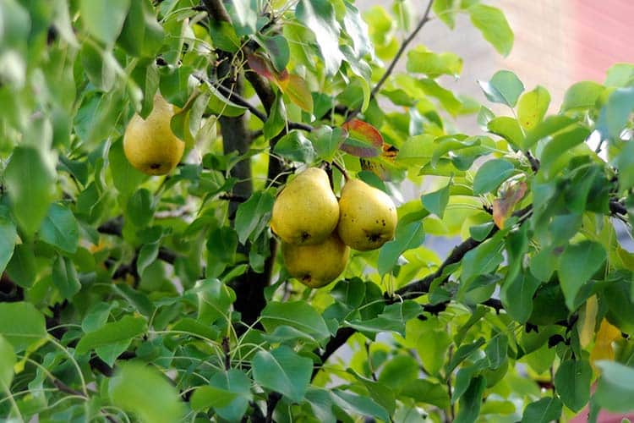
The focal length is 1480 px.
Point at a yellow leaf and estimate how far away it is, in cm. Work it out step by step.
Position in the image: (587, 321)
Opposite edges: (582, 347), (593, 295)
Size in the image = sqrt((593 - 582)**2 + (347 - 295)**2) = 53 px
Actual size ~ 5.1 cm
Depth = focal length * actual size / size in the image = 1480 * 5.1 / 53 = 142.4 cm
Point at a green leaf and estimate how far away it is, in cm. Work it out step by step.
Position in the image: (30, 186)
Opposite edges: (30, 147), (30, 234)
Size in the image = 234 - 147 = 87 px
Actual size ~ 6.8 cm
Depth = focal length * actual size / size in the image = 1480 * 6.8 / 87 = 115.7 cm
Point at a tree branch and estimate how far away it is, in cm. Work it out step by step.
Position in the image: (424, 288)
Opposite edges: (313, 370), (531, 210)
Size in the image = sqrt((531 - 313)**2 + (370 - 210)**2) = 270 px
Actual size ~ 31.0 cm
Depth = focal length * actual size / size in the image = 1480 * 31.0 / 270 = 169.9 cm
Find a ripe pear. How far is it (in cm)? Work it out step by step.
Position in the image: (153, 140)
Opposite edges: (151, 174), (157, 94)
Size in the image = sqrt((157 - 151)**2 + (174 - 94)**2) = 80 px
Actual size ~ 9.0 cm
Depth = focal length * actual size / size in the image = 1480 * 9.0 / 80 = 166.5 cm
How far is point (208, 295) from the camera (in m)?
1.496
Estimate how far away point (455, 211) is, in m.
1.689
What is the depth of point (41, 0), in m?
1.122
